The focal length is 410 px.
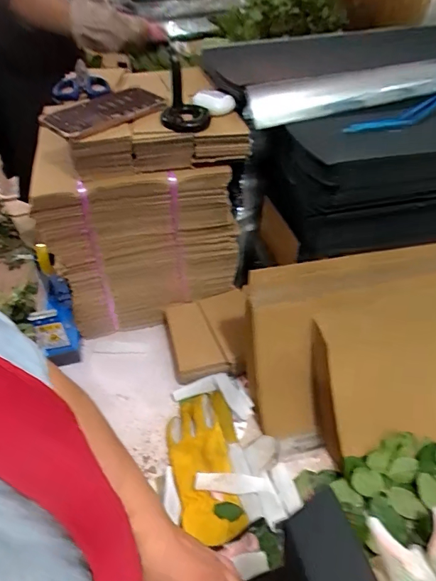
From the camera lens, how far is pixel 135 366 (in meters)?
0.706

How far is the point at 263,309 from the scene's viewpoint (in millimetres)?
537

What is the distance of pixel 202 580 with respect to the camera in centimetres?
39.3

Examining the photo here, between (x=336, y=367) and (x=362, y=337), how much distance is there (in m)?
0.055

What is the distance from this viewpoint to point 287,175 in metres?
0.584

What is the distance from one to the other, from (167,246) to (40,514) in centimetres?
50.2

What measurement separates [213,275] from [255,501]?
36.8 centimetres

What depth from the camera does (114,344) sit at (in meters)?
0.736

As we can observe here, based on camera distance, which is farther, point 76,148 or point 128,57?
point 128,57

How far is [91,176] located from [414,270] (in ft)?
1.577

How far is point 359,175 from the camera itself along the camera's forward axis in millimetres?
472

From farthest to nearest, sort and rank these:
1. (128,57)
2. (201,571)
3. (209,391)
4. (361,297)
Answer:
1. (128,57)
2. (209,391)
3. (361,297)
4. (201,571)

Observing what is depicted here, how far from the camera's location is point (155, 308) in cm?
74.1

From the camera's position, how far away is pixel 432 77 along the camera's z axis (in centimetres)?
64.9

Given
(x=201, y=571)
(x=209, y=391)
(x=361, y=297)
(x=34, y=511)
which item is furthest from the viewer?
(x=209, y=391)

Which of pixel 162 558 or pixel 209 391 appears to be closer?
pixel 162 558

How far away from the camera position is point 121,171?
1.827 ft

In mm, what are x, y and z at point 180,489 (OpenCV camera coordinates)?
(-49, 264, 537)

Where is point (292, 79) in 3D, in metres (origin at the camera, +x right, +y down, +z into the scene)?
(0.109, -0.310, 0.597)

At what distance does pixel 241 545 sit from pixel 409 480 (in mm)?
238

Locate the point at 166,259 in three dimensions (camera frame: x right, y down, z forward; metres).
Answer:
(-0.087, -0.052, 0.687)

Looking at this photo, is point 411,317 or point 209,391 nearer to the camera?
point 411,317

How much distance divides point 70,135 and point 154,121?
0.111 m
